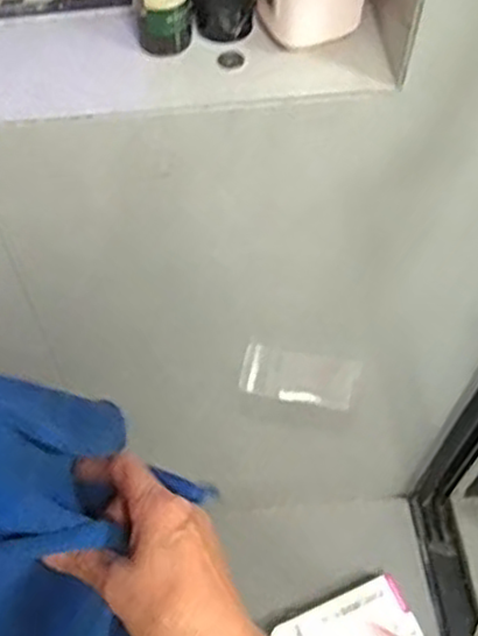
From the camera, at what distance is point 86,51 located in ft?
1.75

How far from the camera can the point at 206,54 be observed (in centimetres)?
53.2

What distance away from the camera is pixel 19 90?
0.51 metres

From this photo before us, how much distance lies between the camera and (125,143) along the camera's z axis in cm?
52.3

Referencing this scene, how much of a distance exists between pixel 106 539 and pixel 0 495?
0.10m

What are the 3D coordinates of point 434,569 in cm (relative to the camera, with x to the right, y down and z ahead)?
(31.7, 40.7, 129.2)

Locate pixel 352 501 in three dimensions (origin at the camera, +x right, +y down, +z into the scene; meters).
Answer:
(0.195, 0.314, 1.351)

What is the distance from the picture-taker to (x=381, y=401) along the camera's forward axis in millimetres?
1359

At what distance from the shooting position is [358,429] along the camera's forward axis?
4.465 feet

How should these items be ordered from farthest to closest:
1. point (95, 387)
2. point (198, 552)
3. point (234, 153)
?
point (95, 387), point (234, 153), point (198, 552)

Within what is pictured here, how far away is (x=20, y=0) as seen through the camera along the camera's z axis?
0.58m

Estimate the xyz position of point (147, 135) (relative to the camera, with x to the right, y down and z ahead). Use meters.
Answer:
(-0.063, -0.125, 0.518)

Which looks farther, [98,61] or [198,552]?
[98,61]

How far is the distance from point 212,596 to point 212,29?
372mm

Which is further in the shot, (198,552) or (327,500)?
(327,500)

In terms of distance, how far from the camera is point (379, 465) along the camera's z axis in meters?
1.35

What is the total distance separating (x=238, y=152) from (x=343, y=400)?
2.894ft

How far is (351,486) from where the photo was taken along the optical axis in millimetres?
1355

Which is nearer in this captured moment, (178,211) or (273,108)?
(273,108)

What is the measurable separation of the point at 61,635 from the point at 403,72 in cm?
42.8

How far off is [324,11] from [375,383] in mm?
944

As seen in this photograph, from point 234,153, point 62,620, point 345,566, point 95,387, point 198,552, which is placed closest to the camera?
point 198,552

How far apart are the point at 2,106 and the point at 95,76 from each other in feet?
0.22
